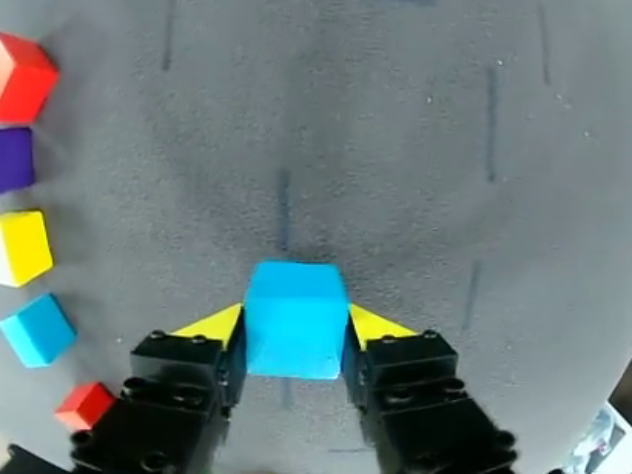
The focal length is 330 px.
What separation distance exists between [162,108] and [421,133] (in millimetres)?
99

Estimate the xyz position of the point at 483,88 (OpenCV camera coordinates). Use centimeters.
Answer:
(6.7, -5.6, 10.7)

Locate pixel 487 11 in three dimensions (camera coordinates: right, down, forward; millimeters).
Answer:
(73, -89, 96)

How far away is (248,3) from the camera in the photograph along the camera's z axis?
96 mm

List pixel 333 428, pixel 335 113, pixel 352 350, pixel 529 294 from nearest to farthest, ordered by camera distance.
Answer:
pixel 352 350 < pixel 335 113 < pixel 529 294 < pixel 333 428

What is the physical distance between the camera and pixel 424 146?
11.4 centimetres

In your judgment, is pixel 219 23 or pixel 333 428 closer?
pixel 219 23

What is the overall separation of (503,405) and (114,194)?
0.24 meters

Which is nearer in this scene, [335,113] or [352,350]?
[352,350]

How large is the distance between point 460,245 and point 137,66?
0.15 m

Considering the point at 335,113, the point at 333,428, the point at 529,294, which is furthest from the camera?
the point at 333,428

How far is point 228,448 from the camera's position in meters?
0.17

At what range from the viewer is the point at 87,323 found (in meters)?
0.14

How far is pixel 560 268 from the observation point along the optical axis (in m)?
0.13

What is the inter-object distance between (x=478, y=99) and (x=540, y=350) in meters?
0.14

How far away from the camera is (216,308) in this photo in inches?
5.24

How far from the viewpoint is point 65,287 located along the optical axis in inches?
5.19

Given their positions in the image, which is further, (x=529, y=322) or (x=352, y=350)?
(x=529, y=322)

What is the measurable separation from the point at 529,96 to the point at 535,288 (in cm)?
9.2

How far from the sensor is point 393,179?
118 millimetres

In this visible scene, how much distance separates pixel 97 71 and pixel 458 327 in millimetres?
197

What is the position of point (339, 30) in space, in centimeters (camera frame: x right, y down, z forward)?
(0.9, -7.4, 10.0)

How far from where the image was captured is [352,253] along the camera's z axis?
12.6 centimetres
